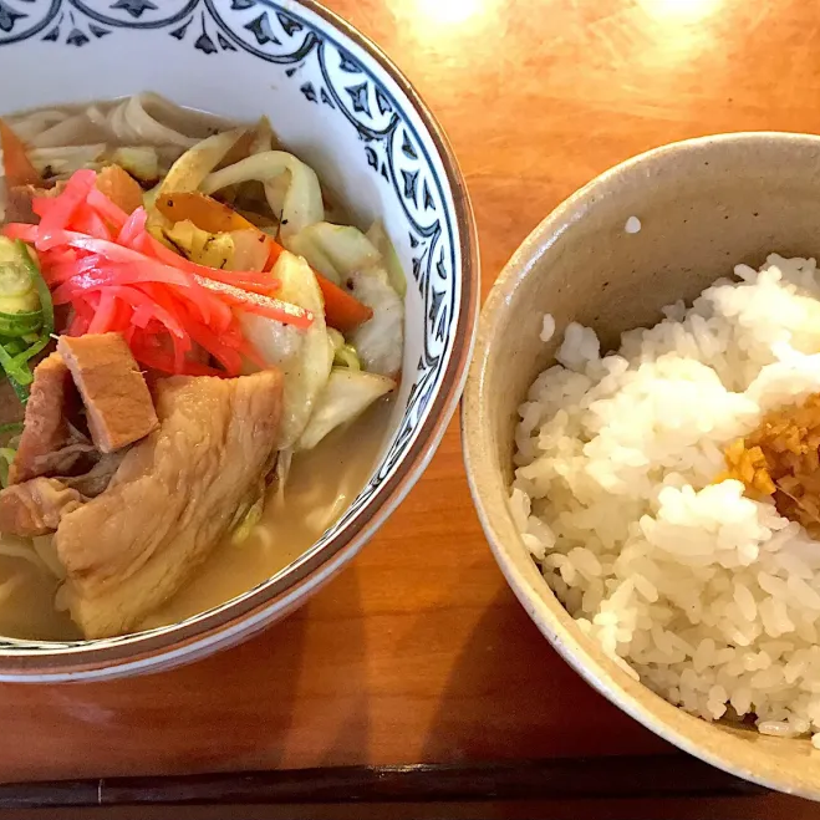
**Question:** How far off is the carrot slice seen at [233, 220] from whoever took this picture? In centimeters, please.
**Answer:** 32.3cm, roughly.

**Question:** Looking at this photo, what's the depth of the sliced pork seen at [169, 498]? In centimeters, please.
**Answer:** Roughly 28.3cm from the viewpoint.

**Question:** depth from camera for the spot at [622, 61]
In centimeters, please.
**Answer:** Estimated at 38.1cm.

